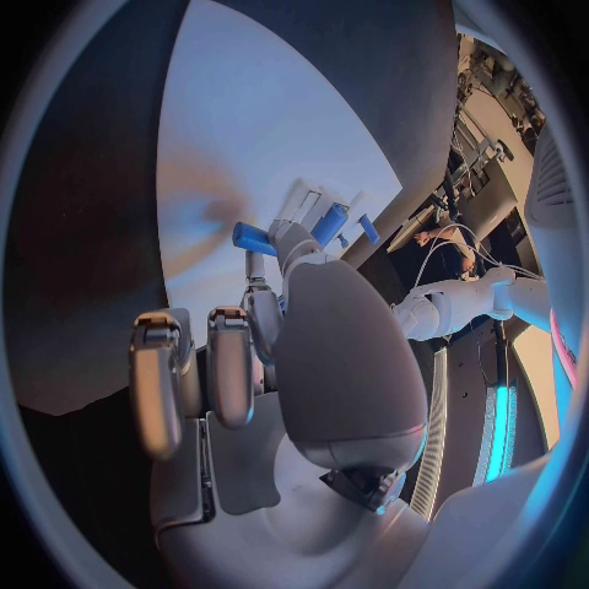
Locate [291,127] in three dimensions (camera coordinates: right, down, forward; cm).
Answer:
(0.1, -8.7, 8.7)

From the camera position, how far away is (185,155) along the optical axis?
0.066 m

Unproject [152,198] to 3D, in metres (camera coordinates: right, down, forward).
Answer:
(-0.082, -0.046, 0.072)

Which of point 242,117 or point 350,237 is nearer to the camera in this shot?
point 242,117

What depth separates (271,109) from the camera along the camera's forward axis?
0.072m

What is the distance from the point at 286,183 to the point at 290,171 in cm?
1.0

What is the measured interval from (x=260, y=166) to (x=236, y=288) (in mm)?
144

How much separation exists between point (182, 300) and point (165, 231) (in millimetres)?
87

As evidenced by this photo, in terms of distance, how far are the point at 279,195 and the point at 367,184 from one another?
0.137 metres

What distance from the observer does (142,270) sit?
4.00 inches

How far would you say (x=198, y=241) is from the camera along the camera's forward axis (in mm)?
118

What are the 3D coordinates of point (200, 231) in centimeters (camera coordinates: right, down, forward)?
(-6.8, -3.8, 11.2)

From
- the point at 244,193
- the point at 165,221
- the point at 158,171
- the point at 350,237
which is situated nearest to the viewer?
the point at 158,171

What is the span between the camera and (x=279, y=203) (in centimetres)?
13.9

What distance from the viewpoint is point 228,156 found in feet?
0.269

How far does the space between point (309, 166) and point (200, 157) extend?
87 mm

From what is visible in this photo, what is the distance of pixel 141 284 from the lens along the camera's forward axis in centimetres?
10.9

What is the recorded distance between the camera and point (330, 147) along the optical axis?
0.116m

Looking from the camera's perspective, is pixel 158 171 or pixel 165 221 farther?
pixel 165 221

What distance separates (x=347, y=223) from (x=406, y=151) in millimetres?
133

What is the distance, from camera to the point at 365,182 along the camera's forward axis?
182mm

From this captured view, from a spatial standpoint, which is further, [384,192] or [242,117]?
[384,192]

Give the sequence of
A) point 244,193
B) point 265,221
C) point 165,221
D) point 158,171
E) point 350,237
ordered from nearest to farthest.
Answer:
point 158,171, point 165,221, point 244,193, point 265,221, point 350,237
